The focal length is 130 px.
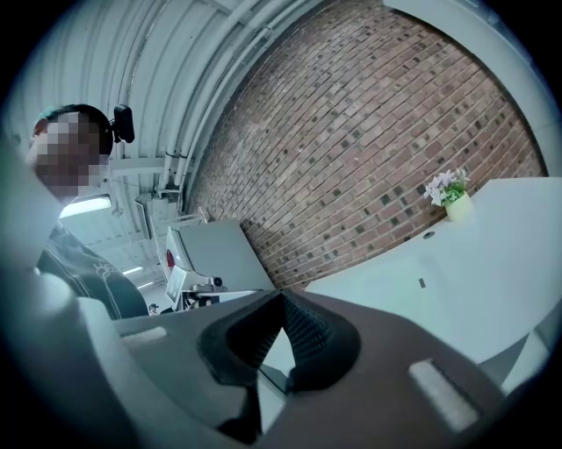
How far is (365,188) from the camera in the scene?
0.589 metres

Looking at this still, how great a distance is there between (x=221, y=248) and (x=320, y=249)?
2.218ft

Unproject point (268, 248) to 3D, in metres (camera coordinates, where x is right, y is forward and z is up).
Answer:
(-0.107, 1.065, -0.195)

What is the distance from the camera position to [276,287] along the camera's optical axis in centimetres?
111.2

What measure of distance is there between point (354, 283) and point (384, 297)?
19.4 centimetres

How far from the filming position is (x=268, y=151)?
871 mm

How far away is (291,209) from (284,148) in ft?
1.321

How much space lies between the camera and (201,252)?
30.52 inches

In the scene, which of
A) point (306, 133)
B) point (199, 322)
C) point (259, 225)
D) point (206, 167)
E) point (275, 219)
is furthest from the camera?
point (206, 167)

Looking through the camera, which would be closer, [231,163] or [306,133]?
[306,133]

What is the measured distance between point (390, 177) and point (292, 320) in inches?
28.53

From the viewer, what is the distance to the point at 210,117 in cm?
110.3

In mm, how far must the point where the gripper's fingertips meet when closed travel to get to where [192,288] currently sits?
180

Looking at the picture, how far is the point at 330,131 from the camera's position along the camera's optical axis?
61.4 cm

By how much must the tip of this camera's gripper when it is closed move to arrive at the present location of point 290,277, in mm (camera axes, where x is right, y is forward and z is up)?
(76, 887, -361)

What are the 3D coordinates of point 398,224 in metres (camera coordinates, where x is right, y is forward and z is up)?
(0.572, 0.526, -0.001)

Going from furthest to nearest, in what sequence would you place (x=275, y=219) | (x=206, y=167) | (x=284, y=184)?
(x=206, y=167), (x=275, y=219), (x=284, y=184)

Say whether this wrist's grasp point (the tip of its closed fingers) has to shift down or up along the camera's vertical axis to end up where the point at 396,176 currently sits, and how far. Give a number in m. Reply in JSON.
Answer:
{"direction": "up", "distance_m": 0.280}

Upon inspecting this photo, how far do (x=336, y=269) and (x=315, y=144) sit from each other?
760 millimetres

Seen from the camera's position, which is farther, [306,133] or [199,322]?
[306,133]

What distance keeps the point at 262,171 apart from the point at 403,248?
3.182 ft

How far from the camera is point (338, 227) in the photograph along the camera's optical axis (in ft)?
2.332

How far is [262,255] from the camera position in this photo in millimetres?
1125

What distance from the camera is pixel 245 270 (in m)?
0.930

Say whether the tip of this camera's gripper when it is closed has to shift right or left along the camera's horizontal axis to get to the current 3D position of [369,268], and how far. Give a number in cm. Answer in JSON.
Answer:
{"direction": "right", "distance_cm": 42.1}

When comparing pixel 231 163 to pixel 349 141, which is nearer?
pixel 349 141

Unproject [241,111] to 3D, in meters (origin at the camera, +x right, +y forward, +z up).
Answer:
(-0.346, 0.931, 0.992)
